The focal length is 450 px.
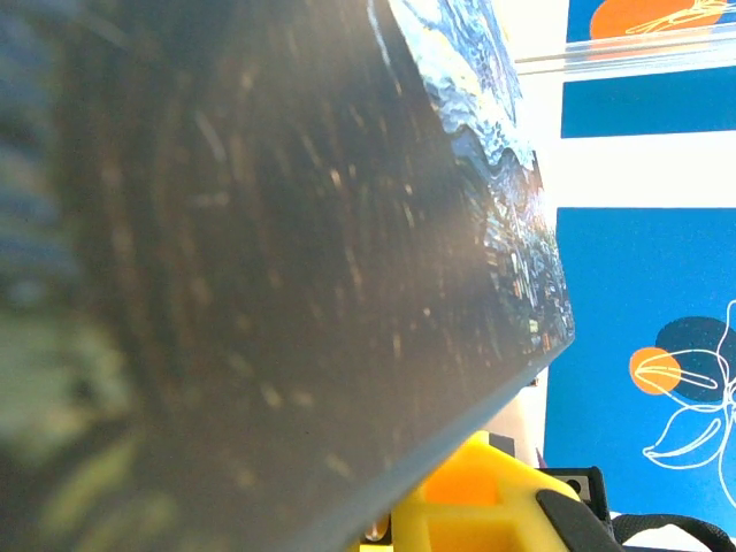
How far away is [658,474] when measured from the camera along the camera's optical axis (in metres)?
0.58

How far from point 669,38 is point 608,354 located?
0.47 meters

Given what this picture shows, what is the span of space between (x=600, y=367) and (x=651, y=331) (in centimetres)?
8.3

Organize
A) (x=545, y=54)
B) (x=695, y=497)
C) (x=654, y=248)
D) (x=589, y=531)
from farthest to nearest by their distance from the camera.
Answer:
(x=545, y=54) > (x=654, y=248) > (x=695, y=497) > (x=589, y=531)

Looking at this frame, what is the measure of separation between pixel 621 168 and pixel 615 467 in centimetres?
42.6

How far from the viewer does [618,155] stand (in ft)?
2.21

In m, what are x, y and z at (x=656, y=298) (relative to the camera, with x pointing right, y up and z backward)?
(0.398, -0.032, -0.621)

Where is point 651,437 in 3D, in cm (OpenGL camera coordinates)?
(37.3, -21.4, -59.1)

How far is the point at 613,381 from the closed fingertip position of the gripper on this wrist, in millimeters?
633

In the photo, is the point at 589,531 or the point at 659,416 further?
the point at 659,416

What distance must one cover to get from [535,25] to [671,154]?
0.27 m

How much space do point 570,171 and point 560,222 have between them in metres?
0.08

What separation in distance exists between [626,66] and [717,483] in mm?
593

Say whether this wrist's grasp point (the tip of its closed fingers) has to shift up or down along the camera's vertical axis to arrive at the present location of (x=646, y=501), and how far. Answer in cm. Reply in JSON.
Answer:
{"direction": "down", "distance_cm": 25.9}

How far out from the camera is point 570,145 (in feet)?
2.30

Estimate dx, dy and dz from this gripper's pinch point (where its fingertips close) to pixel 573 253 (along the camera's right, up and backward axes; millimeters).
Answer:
(302, 67, -576)

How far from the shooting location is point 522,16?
2.114ft

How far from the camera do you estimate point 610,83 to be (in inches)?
27.50

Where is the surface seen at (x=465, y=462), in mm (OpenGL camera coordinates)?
(15, -30, -71)

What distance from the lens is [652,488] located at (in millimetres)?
580

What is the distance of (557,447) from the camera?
62.6cm

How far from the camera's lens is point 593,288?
650 mm

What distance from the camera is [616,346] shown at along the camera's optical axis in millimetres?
625

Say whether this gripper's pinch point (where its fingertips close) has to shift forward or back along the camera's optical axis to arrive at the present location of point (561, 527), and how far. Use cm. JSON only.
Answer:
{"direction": "back", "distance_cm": 3.9}

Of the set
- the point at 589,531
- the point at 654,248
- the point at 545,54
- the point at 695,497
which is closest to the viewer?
the point at 589,531

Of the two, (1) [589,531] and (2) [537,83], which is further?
(2) [537,83]
